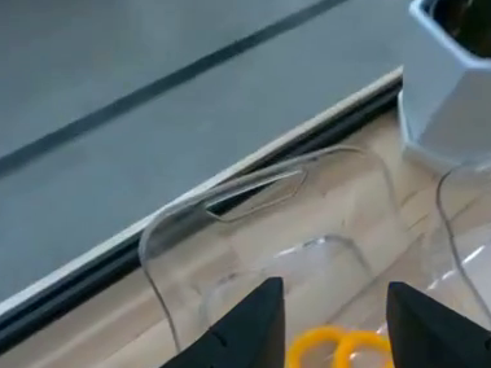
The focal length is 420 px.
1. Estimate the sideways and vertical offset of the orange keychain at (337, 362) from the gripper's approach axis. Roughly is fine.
Right: 0.02 m; down: 0.15 m
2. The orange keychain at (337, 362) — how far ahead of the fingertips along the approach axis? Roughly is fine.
About 0.16 m
